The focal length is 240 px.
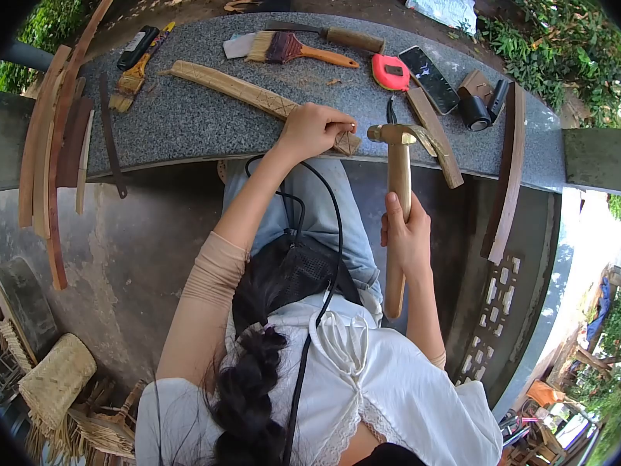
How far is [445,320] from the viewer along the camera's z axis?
121.2 cm

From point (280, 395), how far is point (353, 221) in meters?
0.338

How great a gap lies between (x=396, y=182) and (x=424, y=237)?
0.273ft

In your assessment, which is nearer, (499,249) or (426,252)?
(426,252)

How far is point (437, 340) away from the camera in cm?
31.1

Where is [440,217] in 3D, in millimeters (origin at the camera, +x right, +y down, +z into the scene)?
(650, -81, 1066)

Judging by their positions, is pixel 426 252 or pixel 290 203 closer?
pixel 426 252

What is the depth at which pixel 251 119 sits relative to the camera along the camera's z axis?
0.339 m

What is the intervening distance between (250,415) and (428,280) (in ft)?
0.896

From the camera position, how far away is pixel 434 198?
1.036 metres

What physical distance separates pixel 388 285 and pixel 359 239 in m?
0.113

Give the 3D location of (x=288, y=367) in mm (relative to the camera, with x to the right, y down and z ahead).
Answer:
(-21, 124, 194)

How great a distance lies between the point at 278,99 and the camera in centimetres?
32.3

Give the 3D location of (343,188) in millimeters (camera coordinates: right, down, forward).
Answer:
(63, -86, 451)

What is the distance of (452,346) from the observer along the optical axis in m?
1.184

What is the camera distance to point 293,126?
298mm

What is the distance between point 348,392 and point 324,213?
31.1 centimetres

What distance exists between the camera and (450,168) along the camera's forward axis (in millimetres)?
374

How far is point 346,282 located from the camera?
0.360 m

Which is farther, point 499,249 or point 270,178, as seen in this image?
point 499,249

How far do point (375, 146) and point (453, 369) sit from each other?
1511mm
